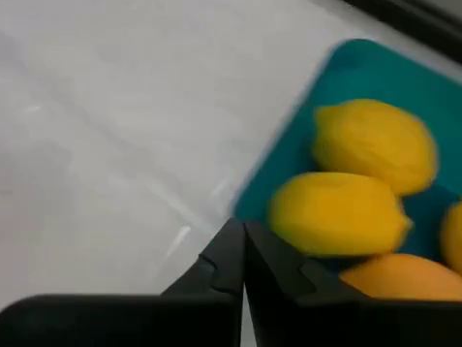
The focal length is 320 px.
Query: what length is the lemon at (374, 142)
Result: 6.3 centimetres
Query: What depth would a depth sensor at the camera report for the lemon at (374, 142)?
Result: 15.2 centimetres
